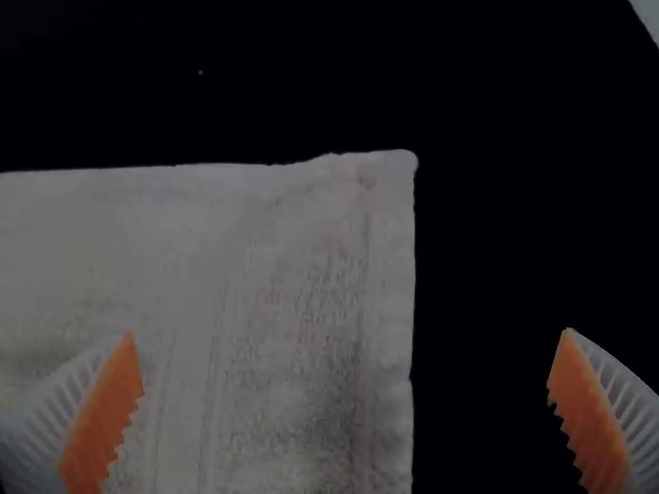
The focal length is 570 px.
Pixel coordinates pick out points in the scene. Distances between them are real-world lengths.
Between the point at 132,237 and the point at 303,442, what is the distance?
10.6 cm

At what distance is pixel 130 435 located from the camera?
18.0 cm

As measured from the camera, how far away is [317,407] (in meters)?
0.179

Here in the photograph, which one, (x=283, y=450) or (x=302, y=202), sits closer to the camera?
(x=283, y=450)

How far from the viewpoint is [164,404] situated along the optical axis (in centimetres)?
18.4

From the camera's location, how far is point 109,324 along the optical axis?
19.9cm

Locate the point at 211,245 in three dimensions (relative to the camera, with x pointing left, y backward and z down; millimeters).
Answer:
(47, -211, -5)

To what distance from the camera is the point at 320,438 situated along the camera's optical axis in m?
0.174

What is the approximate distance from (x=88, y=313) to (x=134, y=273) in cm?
2.5

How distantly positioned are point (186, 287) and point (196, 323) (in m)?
0.015

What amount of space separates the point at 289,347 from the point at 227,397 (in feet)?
0.091

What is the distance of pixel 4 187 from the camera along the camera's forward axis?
0.236 m

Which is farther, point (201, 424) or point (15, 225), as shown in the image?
point (15, 225)

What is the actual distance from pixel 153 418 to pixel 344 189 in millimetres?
111

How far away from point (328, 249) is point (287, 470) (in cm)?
8.0

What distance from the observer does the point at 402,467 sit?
0.167m

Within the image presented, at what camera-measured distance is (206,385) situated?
0.611 ft

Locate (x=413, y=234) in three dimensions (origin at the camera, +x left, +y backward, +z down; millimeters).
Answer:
(-28, -205, -9)

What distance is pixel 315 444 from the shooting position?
0.174 metres

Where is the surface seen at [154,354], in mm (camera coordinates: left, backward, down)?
(65, -193, 35)
